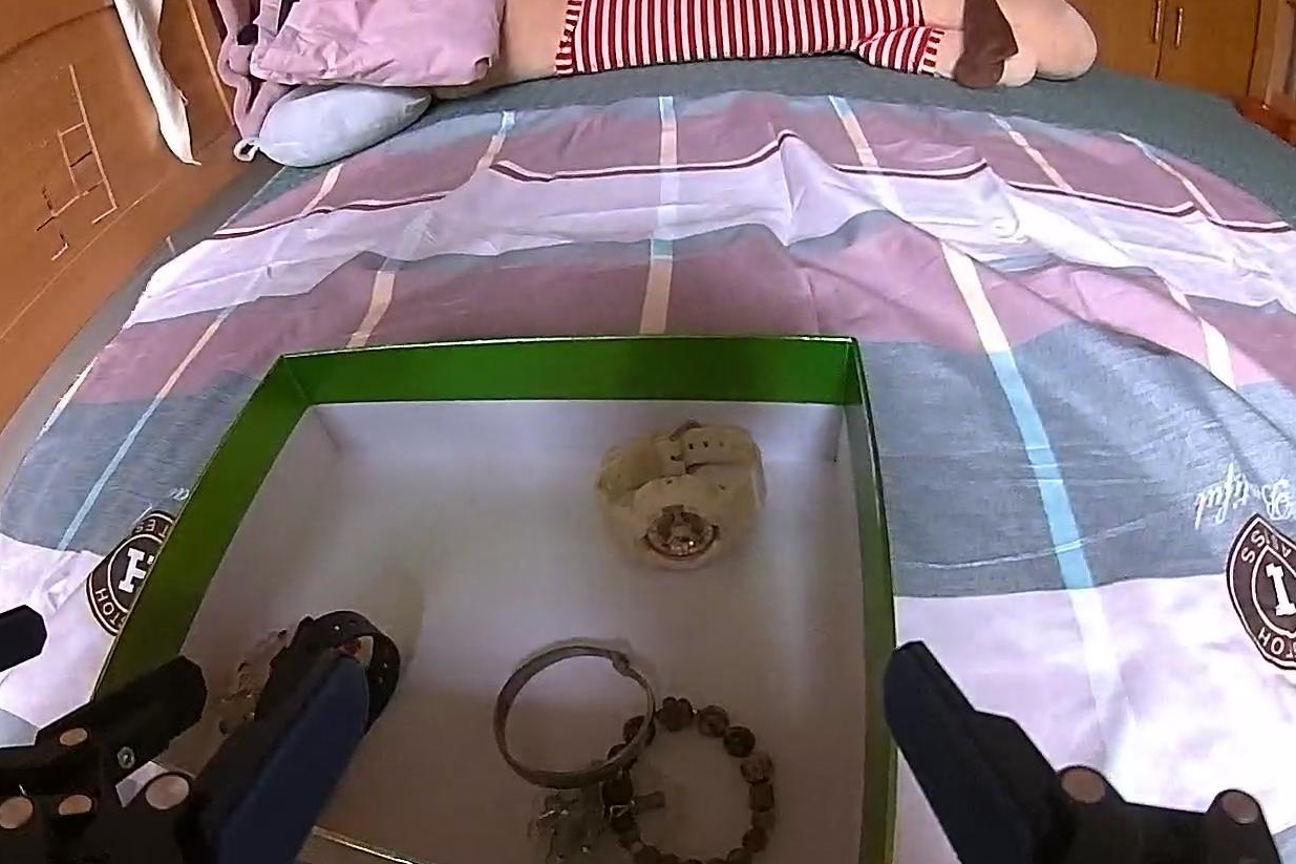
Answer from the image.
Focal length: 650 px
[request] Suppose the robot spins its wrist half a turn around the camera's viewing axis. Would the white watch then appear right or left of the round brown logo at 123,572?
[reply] left
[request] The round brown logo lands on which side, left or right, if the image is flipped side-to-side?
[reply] right
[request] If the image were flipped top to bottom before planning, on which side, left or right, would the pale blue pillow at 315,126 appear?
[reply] left
